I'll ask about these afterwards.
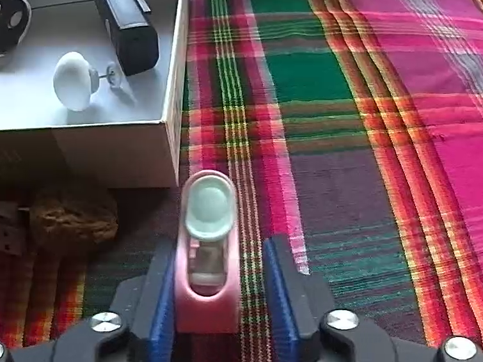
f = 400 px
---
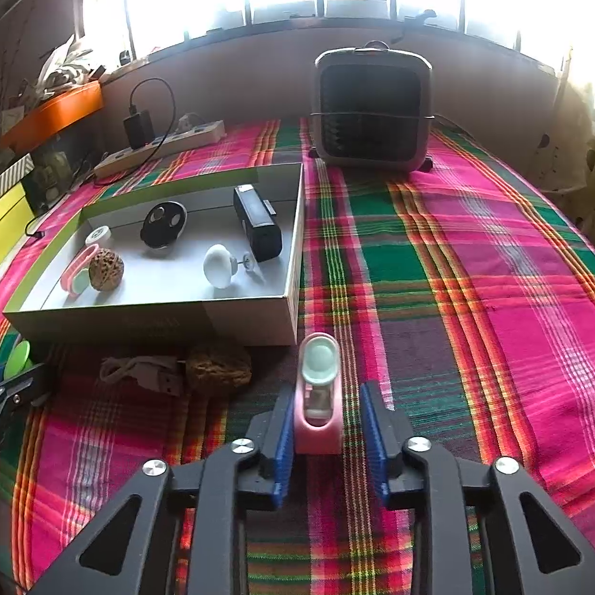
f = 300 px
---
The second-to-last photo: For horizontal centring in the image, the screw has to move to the left.
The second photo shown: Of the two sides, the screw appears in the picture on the right.
